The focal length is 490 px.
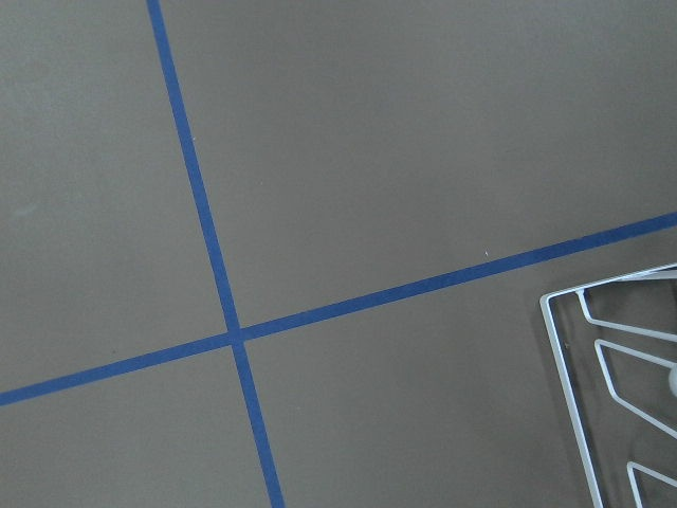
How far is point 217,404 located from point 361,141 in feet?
0.776

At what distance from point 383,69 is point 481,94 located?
0.079 m

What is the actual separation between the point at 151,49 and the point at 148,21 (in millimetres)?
24

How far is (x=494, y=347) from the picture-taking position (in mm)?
368

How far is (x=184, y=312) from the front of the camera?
0.393 m

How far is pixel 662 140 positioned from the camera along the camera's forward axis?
366mm

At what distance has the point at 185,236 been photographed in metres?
0.397

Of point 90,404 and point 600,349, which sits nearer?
point 600,349

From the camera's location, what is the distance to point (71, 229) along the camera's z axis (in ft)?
1.333

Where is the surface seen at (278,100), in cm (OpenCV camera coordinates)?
(-4.8, -12.6, 39.6)

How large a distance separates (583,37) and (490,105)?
3.46 inches

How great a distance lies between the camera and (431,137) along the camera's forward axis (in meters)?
0.383

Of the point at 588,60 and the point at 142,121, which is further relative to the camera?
the point at 142,121

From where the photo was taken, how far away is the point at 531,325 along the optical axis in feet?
1.203

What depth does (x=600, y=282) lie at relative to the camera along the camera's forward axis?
352 millimetres

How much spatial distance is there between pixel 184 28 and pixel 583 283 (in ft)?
1.235

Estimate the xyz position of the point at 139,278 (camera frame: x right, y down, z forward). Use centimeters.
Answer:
(-16.2, 1.8, 39.8)

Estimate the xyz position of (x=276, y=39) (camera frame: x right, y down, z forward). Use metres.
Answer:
(-0.050, -0.176, 0.399)

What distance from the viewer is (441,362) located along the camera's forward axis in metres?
0.371

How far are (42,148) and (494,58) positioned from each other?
0.377 meters

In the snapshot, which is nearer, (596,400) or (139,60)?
(596,400)
